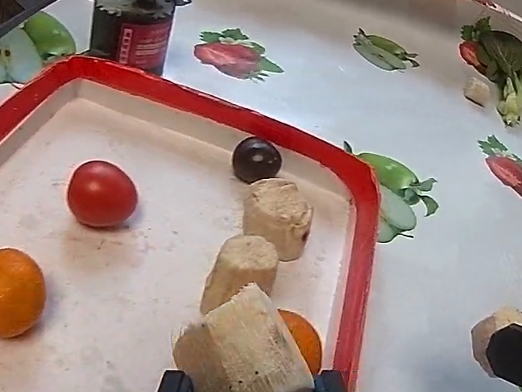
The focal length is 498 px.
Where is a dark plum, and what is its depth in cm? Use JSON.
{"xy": [256, 161], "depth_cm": 27.5}
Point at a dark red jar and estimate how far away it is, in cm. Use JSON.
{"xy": [133, 32], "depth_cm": 29.7}
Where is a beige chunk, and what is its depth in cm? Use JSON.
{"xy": [243, 366], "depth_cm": 11.3}
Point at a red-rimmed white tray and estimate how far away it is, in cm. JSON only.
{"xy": [360, 244], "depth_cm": 26.0}
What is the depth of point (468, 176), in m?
0.372
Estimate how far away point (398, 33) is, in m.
0.545
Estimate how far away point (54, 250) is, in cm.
22.1
